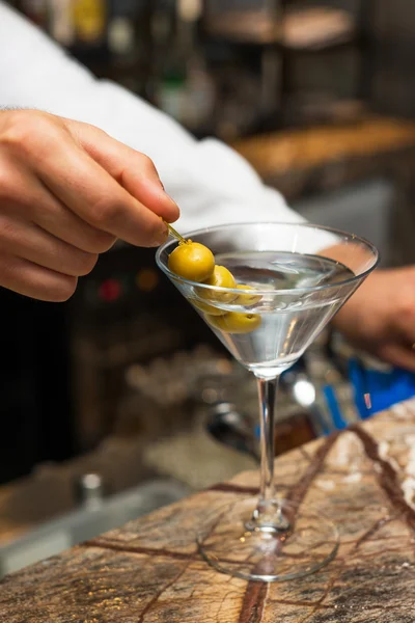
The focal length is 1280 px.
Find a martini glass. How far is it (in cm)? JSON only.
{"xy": [269, 348], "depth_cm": 63.3}
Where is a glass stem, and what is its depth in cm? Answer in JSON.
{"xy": [268, 459], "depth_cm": 66.5}
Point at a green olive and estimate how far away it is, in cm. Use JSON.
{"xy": [234, 322], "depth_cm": 61.9}
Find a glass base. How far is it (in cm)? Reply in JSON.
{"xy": [268, 542], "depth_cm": 66.3}
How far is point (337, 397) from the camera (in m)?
0.88
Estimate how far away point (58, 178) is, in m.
0.54
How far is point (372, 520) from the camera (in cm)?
66.9
